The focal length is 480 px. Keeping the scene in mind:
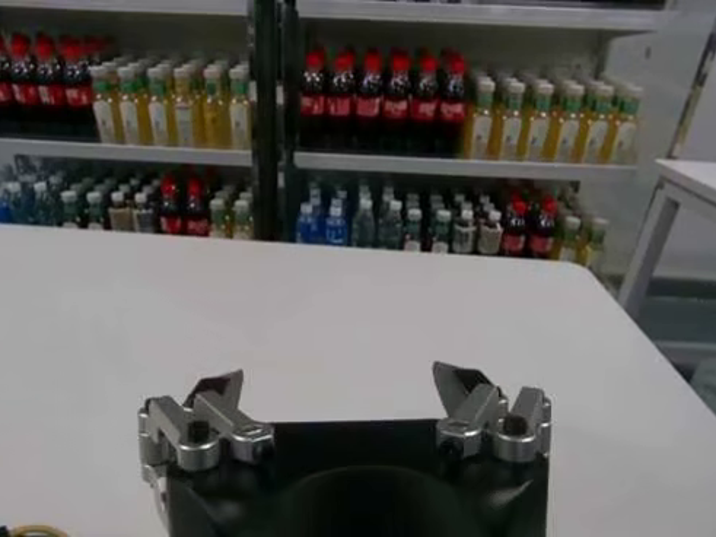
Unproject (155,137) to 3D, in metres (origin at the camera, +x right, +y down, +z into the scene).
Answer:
(-0.541, -0.347, 1.256)

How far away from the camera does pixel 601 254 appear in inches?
53.74

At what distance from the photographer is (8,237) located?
0.58 meters

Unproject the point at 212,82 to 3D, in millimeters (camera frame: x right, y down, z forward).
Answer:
(-373, -473, 1212)

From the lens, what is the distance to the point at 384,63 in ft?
4.63

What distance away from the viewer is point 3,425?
32.5cm

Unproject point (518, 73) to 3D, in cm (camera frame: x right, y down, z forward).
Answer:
(42.4, -51.8, 131.6)

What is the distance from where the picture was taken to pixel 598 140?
1245 mm

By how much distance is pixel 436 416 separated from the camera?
36.9 cm

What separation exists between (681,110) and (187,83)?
3.866 ft

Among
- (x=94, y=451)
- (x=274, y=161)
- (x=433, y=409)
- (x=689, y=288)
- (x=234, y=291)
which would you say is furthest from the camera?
(x=689, y=288)

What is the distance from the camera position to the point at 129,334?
42.7 cm

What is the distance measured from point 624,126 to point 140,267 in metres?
1.19

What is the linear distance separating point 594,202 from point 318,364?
1321 mm

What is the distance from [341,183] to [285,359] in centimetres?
114.3

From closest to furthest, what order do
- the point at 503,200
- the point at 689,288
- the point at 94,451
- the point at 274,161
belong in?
the point at 94,451
the point at 274,161
the point at 503,200
the point at 689,288

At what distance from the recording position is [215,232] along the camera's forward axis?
1.36 meters

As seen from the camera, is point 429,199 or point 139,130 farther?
point 429,199

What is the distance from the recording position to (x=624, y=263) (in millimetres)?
1393

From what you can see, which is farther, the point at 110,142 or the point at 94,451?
the point at 110,142

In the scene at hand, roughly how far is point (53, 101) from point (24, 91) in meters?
0.08

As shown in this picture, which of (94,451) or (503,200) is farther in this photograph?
(503,200)

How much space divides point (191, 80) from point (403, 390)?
43.84 inches
